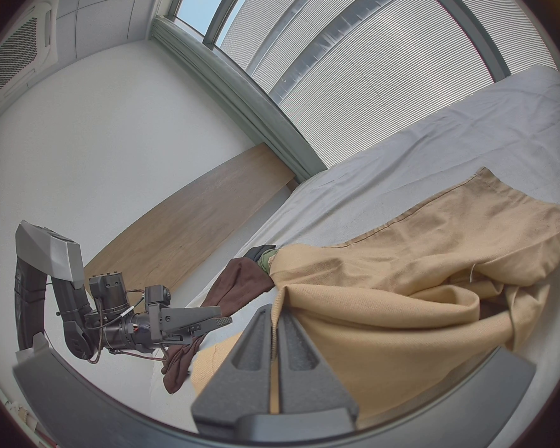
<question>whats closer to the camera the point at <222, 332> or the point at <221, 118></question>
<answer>The point at <222, 332></answer>
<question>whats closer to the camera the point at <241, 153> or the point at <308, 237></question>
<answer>The point at <308, 237></answer>
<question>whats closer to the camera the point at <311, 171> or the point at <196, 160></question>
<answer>The point at <196, 160></answer>
